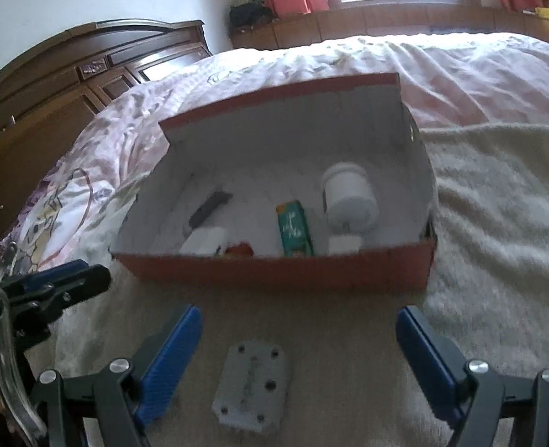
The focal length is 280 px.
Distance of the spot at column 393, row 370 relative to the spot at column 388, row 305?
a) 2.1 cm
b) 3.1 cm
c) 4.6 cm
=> c
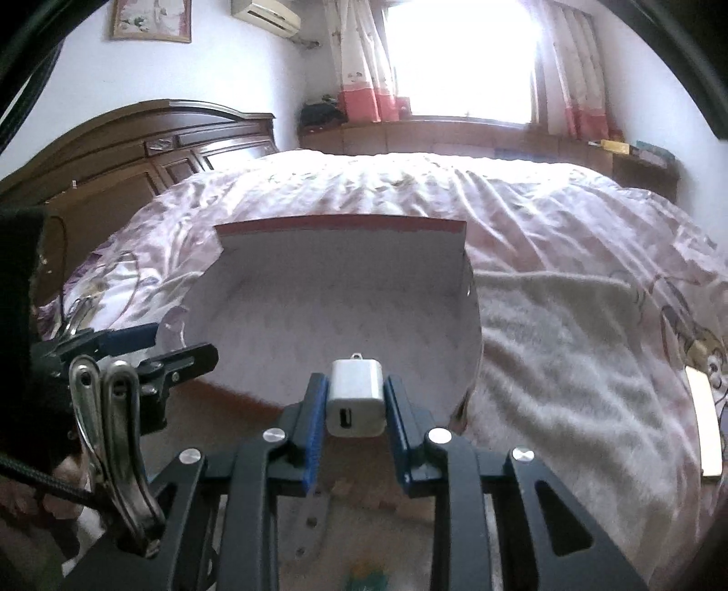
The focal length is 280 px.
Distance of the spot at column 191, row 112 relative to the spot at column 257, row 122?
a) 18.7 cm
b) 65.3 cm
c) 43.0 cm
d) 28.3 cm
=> b
